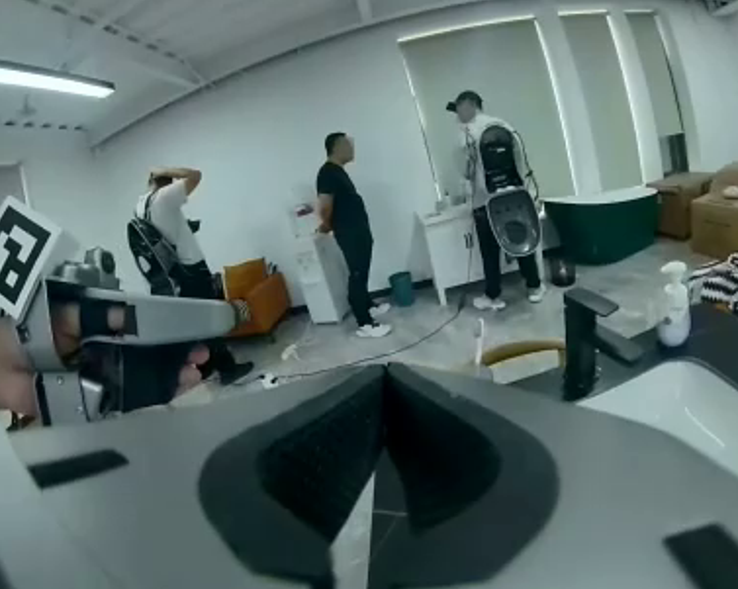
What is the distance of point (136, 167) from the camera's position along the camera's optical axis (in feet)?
9.39

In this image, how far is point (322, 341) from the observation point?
255.0 cm

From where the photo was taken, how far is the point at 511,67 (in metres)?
2.16

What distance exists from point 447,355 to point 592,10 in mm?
3799

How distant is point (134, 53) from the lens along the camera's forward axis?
1497 mm

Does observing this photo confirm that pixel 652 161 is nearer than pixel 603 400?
No

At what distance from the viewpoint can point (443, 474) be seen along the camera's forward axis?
9.2 cm

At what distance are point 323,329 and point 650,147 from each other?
400.1 centimetres

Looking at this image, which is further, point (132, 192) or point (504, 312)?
point (132, 192)

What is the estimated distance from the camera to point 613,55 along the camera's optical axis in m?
1.91

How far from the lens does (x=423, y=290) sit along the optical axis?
113.81 inches

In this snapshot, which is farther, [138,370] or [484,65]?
[484,65]

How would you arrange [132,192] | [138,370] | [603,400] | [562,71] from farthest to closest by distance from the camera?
1. [132,192]
2. [562,71]
3. [603,400]
4. [138,370]

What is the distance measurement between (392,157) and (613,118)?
98.85 inches

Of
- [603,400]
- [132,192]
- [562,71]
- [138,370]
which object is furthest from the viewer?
[132,192]

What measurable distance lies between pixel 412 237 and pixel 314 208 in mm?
981

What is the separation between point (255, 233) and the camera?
9.820ft

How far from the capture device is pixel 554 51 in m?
1.98

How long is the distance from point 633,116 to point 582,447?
3981mm

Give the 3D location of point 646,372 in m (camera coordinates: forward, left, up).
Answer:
(0.428, -0.502, -0.175)

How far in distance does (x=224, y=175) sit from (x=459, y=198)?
243.6 centimetres

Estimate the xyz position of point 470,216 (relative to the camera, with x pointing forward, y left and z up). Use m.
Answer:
(2.252, -0.830, 0.616)

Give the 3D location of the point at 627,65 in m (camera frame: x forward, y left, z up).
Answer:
(1.883, -2.836, 2.312)
